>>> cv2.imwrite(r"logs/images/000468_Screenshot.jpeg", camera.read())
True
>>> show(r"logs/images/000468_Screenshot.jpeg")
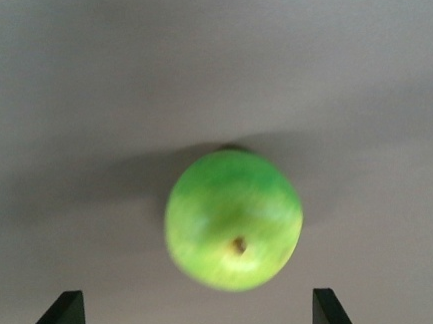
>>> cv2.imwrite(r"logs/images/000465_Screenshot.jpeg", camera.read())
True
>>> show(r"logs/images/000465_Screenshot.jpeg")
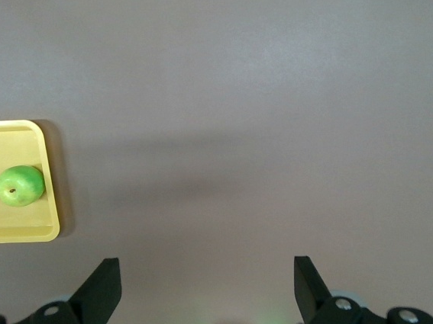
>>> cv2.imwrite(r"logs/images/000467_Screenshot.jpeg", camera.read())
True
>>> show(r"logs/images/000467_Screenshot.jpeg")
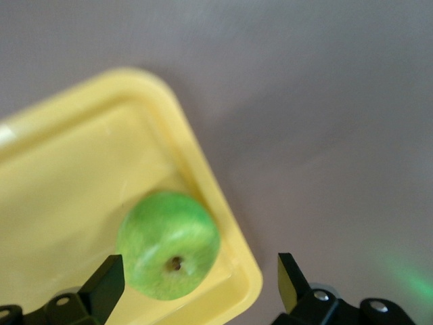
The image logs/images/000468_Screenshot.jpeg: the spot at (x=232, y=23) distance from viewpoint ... 8.5 inches
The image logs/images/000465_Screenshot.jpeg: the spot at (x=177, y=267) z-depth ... 26.7 inches
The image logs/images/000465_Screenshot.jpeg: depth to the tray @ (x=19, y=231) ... 26.4 inches
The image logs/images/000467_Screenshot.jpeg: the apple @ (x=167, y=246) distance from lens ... 7.0 inches
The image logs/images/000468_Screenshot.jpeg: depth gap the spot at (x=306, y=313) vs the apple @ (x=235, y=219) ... 4.5 inches
